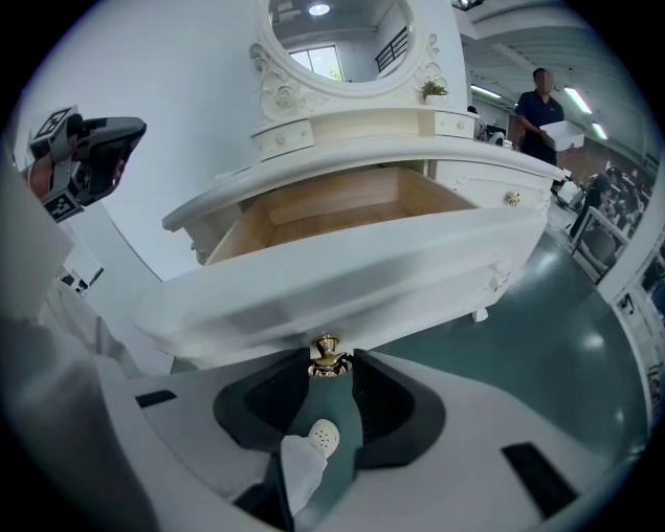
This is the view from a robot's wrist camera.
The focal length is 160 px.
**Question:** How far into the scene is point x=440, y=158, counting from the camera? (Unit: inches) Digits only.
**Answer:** 7

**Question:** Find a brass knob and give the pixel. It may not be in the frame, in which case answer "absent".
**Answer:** x=327, y=351

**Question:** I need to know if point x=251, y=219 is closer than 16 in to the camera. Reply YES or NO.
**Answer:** YES.

